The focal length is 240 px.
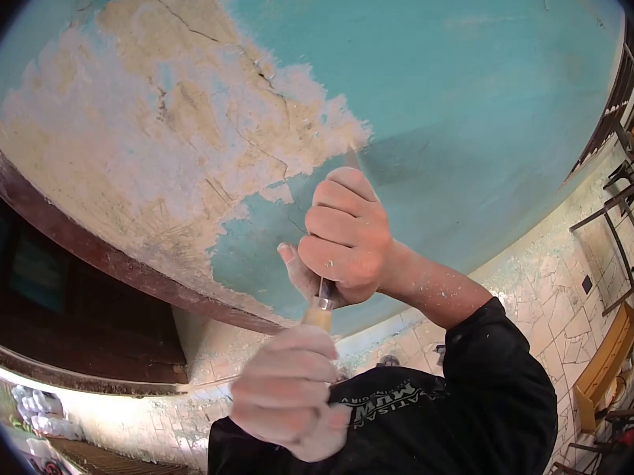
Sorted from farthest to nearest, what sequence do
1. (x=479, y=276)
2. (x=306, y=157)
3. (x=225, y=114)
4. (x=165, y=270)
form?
1. (x=479, y=276)
2. (x=165, y=270)
3. (x=306, y=157)
4. (x=225, y=114)

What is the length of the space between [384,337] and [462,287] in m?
1.105

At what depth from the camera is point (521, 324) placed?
3.403 feet

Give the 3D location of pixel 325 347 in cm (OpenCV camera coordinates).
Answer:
(0.5, 6.7, 13.9)

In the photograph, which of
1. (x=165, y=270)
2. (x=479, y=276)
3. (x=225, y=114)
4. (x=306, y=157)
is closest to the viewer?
(x=225, y=114)

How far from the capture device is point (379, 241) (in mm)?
157

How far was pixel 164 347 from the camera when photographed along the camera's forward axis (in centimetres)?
110.0

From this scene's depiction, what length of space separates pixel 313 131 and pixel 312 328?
0.138 metres

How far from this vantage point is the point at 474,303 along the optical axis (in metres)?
0.254

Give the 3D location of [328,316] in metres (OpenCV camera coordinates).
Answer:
(0.008, 0.055, 0.163)

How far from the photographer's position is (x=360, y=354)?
1.210 m

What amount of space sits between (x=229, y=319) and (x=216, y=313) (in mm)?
51

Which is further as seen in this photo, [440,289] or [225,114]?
[440,289]

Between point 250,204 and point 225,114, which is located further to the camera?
point 250,204

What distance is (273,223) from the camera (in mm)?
239

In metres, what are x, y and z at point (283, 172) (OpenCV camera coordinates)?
(-0.027, -0.053, 0.190)

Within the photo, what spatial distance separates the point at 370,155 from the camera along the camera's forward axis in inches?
8.20

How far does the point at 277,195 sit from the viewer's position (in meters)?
0.209

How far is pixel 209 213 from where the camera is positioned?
0.192 metres

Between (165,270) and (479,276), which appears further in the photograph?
(479,276)

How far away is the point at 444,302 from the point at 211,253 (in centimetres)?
26.4

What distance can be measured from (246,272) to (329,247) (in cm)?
17.7

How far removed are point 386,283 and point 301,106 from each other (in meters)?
0.160
